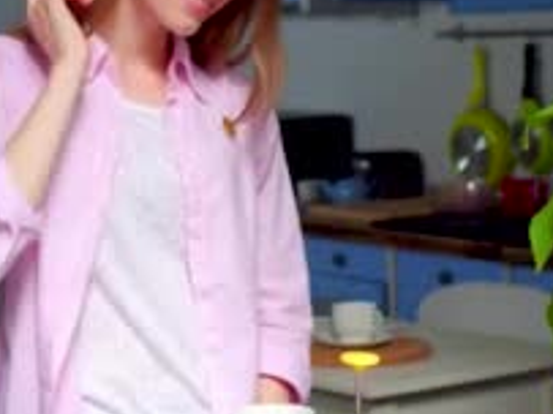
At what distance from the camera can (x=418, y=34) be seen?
548 centimetres

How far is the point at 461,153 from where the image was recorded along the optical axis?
5.16 metres

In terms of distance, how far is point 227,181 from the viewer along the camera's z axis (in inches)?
81.1

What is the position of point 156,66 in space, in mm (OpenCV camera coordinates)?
(-146, -171, 2081)

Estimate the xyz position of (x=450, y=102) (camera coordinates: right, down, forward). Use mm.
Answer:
(552, -332, 5368)

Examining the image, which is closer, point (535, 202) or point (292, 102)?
point (535, 202)

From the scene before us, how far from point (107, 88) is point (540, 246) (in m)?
0.91

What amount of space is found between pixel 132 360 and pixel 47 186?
233mm

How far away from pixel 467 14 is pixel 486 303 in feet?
6.98

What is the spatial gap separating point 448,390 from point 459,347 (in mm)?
178

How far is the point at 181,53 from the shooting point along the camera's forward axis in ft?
6.81

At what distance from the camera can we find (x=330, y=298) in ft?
16.1

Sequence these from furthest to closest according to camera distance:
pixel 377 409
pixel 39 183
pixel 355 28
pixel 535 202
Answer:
1. pixel 355 28
2. pixel 535 202
3. pixel 377 409
4. pixel 39 183

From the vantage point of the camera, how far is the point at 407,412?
2.70 m

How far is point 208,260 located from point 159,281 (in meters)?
0.07

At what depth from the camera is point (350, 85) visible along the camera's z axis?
5.83 m

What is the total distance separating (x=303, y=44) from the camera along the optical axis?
237 inches

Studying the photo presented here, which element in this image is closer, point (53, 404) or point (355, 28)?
point (53, 404)

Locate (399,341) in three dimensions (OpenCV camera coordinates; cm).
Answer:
(21, 23, 289)

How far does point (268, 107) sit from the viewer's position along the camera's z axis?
2139 millimetres

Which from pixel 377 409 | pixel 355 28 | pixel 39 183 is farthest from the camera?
pixel 355 28

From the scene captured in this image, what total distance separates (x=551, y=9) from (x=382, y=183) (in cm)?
77

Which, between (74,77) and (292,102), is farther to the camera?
(292,102)
